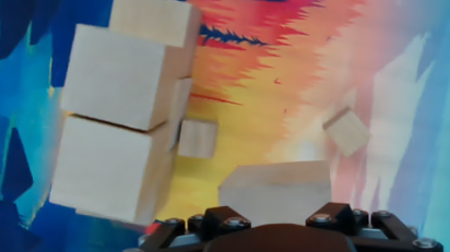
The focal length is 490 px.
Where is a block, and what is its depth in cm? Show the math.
Location: (114, 171)
Edges: (104, 217), (122, 127)
Span in pixels = sqrt((122 - 104)^2 + (217 - 127)^2) = 92 px
Actual span: about 6.2 cm
Distance from the camera = focal length * actual span / span in pixels = 490 * 6.2 / 92 = 33.0 cm
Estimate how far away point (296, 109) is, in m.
0.452
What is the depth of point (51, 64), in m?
0.447
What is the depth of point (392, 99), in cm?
45.2
